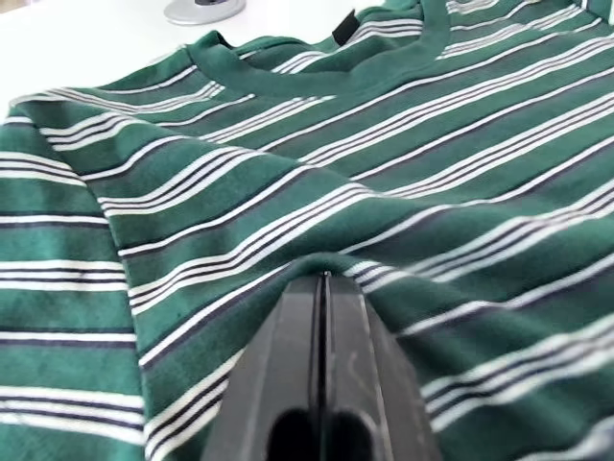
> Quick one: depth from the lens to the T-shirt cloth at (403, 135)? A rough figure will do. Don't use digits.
five inches
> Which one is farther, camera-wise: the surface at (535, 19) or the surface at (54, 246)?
the surface at (535, 19)
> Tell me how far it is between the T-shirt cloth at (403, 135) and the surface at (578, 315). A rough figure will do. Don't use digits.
four inches
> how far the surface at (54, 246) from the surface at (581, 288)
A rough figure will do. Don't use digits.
six inches
